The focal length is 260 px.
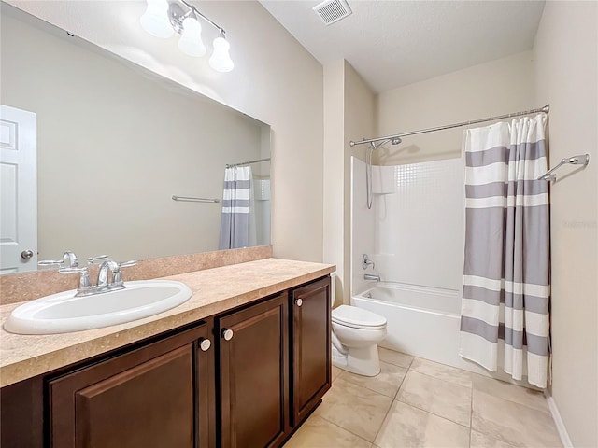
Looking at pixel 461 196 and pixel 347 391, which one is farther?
pixel 461 196

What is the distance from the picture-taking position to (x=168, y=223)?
1.33 m

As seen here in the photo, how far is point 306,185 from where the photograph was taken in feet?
7.48

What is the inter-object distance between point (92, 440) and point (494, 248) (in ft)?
7.58

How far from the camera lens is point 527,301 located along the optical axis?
1756mm

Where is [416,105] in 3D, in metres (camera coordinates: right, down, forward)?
(1.28, -1.29, 2.89)

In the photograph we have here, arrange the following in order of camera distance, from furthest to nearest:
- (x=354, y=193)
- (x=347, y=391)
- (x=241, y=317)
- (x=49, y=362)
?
(x=354, y=193), (x=347, y=391), (x=241, y=317), (x=49, y=362)

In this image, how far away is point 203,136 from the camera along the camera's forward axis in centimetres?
151

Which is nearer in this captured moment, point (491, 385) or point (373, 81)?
point (491, 385)

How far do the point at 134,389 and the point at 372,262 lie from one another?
2.50m

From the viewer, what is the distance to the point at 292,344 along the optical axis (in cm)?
128

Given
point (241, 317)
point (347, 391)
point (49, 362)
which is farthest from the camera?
point (347, 391)

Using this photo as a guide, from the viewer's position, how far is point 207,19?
1.47 metres

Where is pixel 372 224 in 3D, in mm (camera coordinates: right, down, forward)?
(833, 5, 3002)

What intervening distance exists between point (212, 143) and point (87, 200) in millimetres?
716

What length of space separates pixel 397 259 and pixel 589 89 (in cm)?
206

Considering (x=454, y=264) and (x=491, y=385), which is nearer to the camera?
(x=491, y=385)

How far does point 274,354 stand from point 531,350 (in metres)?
1.73

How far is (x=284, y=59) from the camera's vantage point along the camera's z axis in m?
2.07

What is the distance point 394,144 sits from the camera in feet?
9.11

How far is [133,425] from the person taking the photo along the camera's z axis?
0.70 meters

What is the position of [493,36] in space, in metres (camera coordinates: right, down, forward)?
(1.58, -1.52, 2.15)

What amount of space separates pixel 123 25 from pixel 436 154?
2.73m
